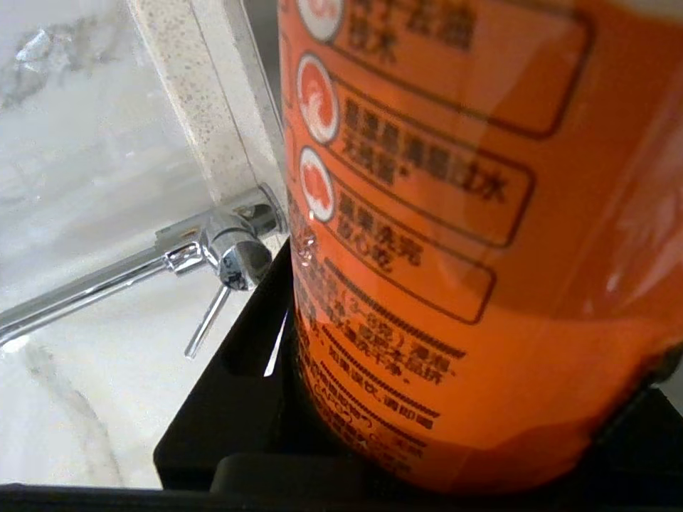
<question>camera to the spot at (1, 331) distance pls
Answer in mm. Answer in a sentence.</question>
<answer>The z-distance from the camera to the spot at (1, 331) is 377 mm.</answer>
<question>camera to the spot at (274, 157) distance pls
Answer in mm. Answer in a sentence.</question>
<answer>The z-distance from the camera to the spot at (274, 157) is 382 mm.</answer>
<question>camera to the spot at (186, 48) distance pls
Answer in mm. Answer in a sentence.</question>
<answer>The z-distance from the camera to the spot at (186, 48) is 404 mm.</answer>
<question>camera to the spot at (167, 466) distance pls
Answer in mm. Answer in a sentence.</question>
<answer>The z-distance from the camera to the spot at (167, 466) is 66 mm.</answer>
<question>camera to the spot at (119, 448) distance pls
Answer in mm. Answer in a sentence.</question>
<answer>The z-distance from the camera to the spot at (119, 448) is 531 mm.</answer>
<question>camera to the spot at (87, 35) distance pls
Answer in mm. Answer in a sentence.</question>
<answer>The z-distance from the camera to the spot at (87, 35) is 383 mm.</answer>
